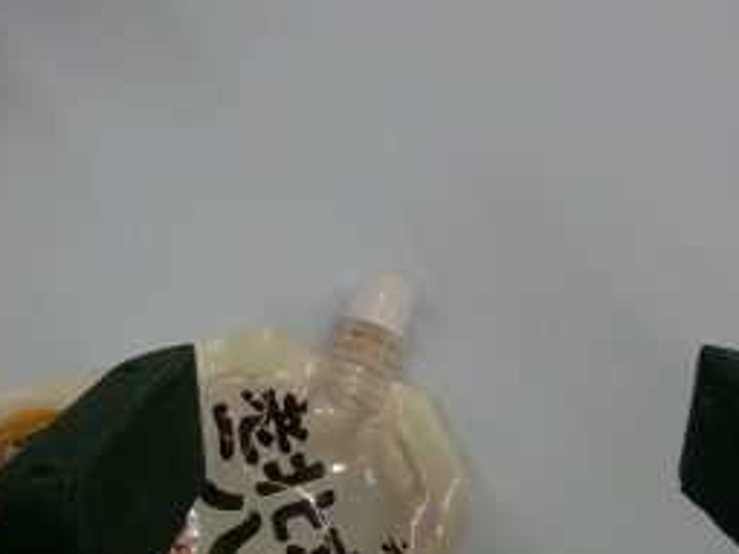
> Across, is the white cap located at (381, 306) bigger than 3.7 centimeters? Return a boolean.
false
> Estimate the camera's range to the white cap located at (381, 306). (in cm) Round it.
17
